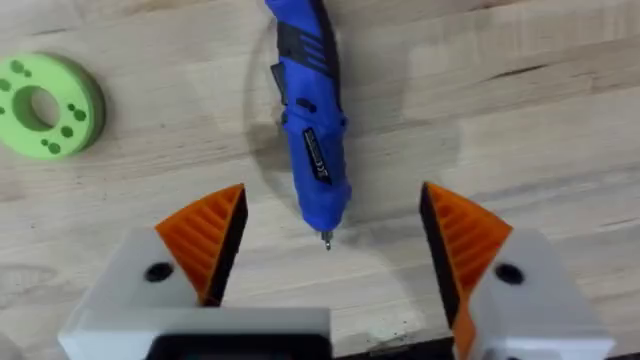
Query: I'm checking: the surface at (321, 44) further than 30 inches from the camera?
a. Yes
b. No
Result: b.
Query: Looking at this photo, what's the depth of the surface at (514, 44)?
a. 53.5 inches
b. 109.6 inches
c. 26.2 inches
d. 12.8 inches
Result: d.
Query: Camera distance of the surface at (590, 151)?
a. 7.7 inches
b. 14.0 inches
Result: b.
Query: How far does the surface at (260, 89) sit from the surface at (590, 151)?
a. 12.7 inches
b. 41.9 inches
c. 76.3 inches
d. 23.0 inches
Result: a.
Query: What is the depth value of the surface at (260, 89)?
a. 12.8 inches
b. 19.6 inches
Result: a.
Query: Estimate the camera's range to the surface at (420, 258).
a. 29.8 inches
b. 59.4 inches
c. 14.9 inches
Result: c.
